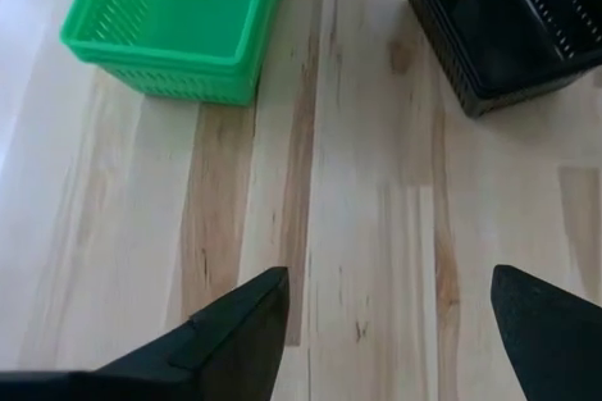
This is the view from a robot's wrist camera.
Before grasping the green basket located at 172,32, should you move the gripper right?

no

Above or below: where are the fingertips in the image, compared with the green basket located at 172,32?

below

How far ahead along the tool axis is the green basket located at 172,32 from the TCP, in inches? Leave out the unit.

10.5

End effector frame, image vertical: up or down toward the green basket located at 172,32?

up

